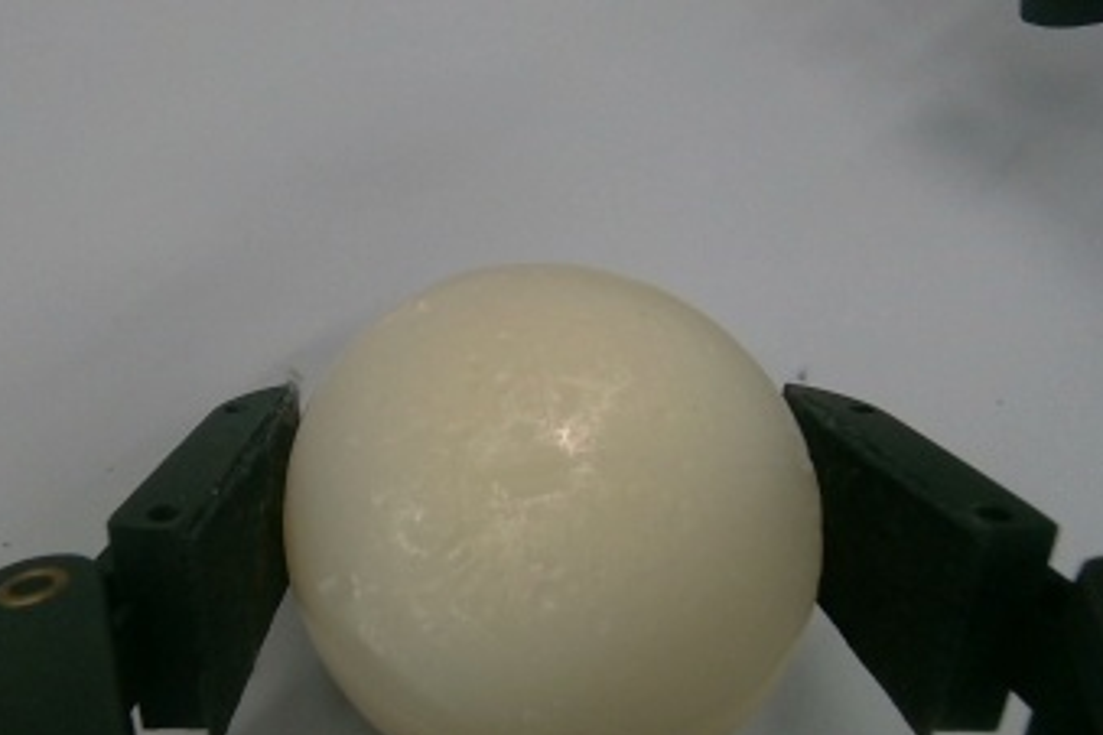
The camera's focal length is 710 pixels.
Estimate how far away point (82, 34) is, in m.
0.165
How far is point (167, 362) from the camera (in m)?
0.126
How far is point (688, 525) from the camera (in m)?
0.071
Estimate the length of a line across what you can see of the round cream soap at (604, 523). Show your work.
Real span ≈ 5.9 cm
Edge pixels: (287, 523), (818, 523)
Span in pixels = 818 - 287 = 531 px
